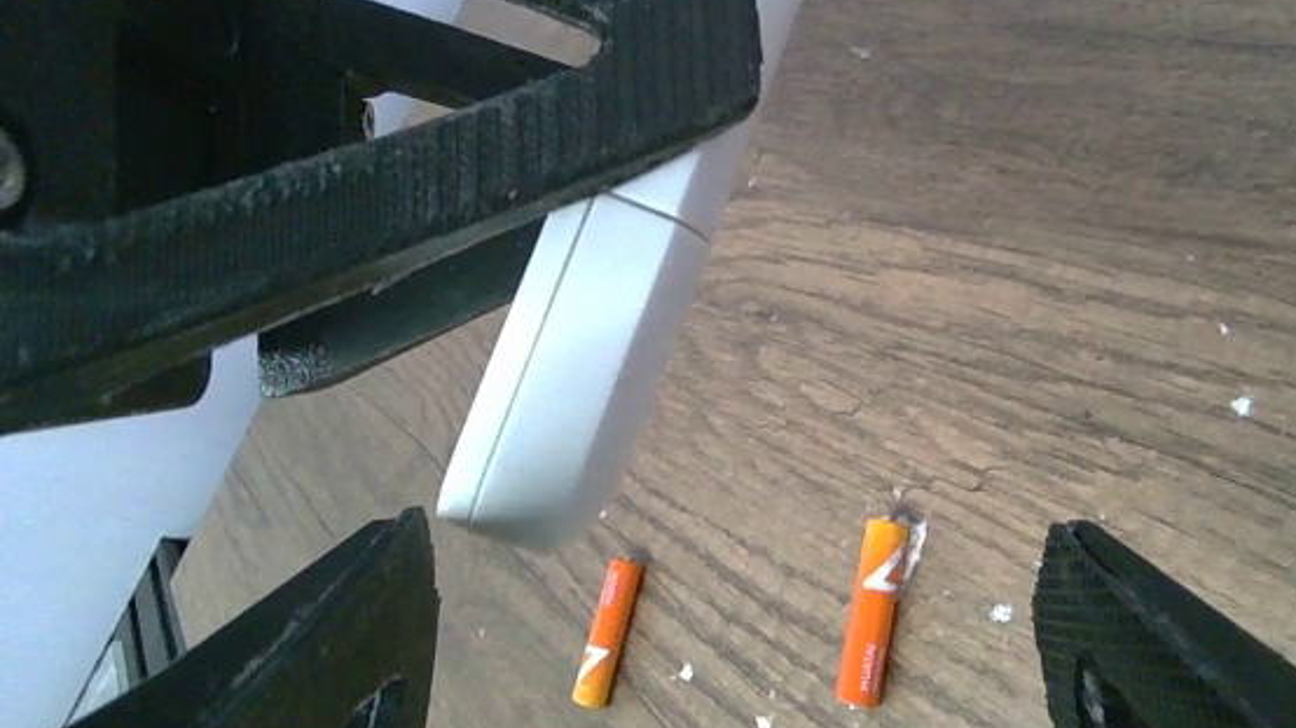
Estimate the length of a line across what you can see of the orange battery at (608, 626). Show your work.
Real span ≈ 4.3 cm
Opposite edges: (587, 706), (627, 560)
Span in the image = √((627 − 587)² + (706 − 560)²) = 151 px
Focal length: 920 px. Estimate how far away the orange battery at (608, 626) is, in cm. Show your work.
Distance = focal length × real span ÷ span in the image = 920 × 4.3 ÷ 151 = 26.2 cm
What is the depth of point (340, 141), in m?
0.142
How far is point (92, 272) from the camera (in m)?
0.067
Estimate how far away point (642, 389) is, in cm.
9.2
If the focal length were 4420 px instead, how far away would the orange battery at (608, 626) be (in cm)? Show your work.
Distance = focal length × real span ÷ span in the image = 4420 × 4.3 ÷ 151 = 125.9 cm
